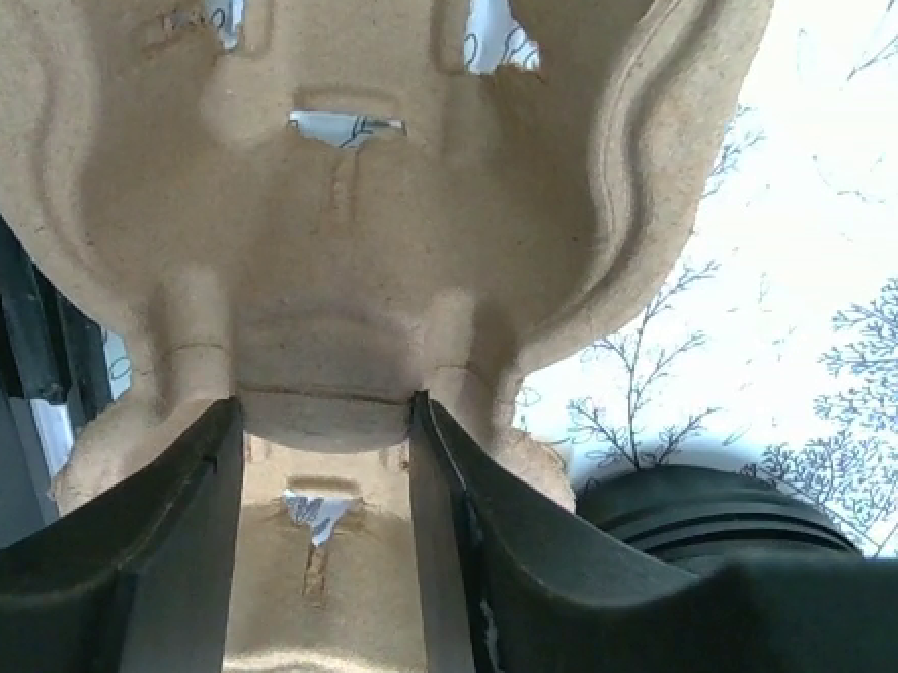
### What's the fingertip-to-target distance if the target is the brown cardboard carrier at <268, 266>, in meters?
0.032

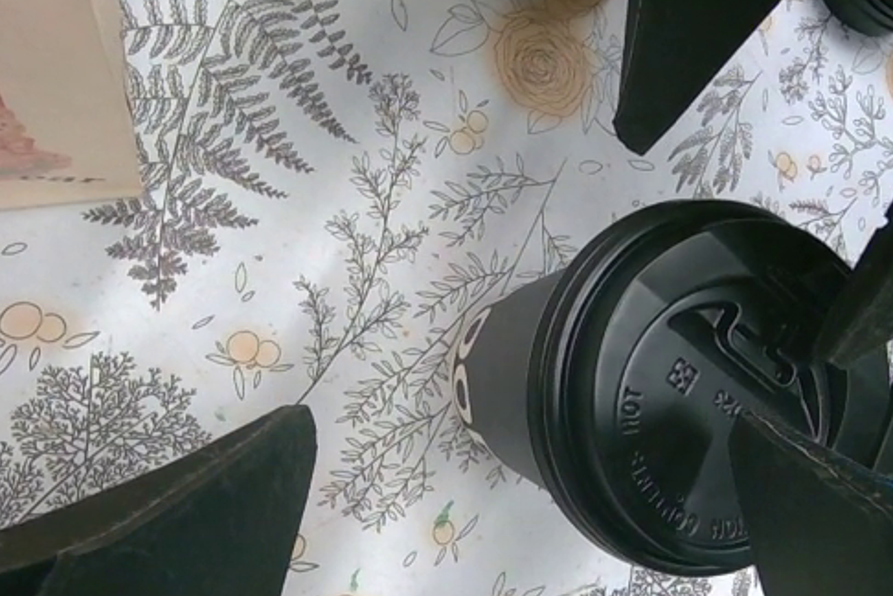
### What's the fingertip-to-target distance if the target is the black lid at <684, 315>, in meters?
0.043

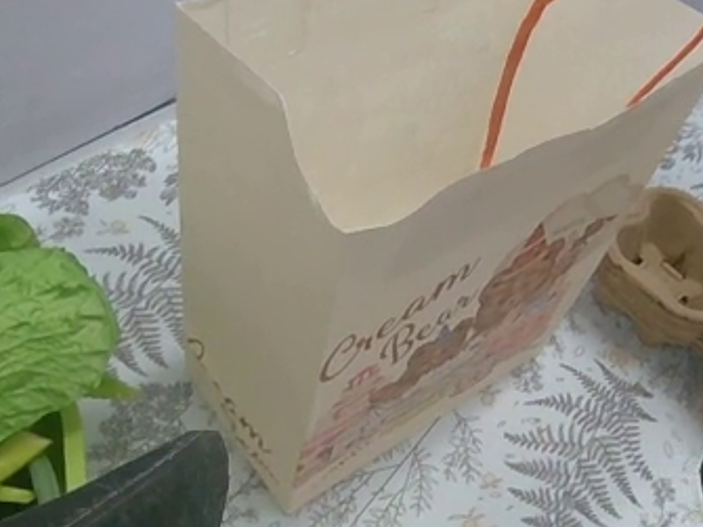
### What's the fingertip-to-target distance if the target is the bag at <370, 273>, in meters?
0.148

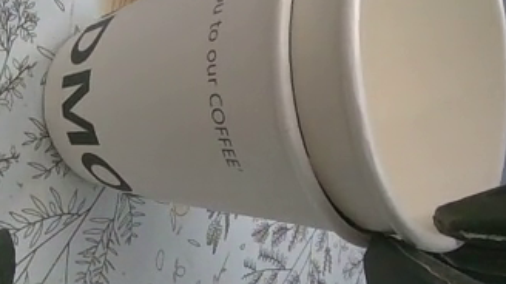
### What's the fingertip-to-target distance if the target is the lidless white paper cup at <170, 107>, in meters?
0.035

